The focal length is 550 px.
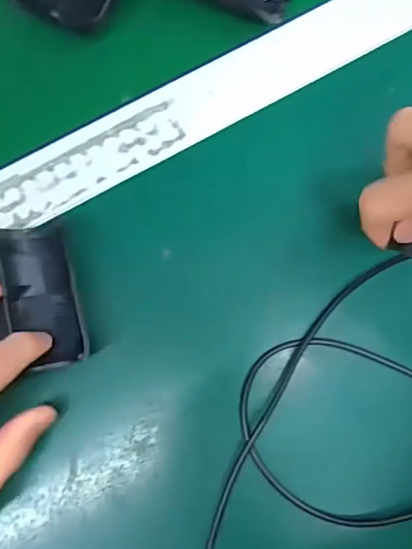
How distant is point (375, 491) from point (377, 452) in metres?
0.023

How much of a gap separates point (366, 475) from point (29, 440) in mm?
201

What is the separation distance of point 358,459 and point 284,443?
4.7cm

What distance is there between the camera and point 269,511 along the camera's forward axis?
31.4 cm

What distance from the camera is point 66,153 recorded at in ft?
1.097

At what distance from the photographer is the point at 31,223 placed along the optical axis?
32.4 cm

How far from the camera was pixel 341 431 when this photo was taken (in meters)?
0.346

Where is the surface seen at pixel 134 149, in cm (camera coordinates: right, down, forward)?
(-4.3, -7.5, 33.5)

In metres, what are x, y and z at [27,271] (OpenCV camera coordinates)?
(-0.096, -0.001, 0.298)

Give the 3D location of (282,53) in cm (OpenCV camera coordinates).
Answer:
(4.7, -13.6, 34.8)

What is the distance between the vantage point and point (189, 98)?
0.341 meters

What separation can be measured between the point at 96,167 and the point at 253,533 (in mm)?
232

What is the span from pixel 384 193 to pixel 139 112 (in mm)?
162

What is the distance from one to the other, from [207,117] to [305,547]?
0.259 m

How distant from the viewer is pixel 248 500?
1.035ft

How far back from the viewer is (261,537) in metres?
0.309

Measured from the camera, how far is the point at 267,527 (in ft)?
1.019

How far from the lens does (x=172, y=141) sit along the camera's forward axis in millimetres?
335
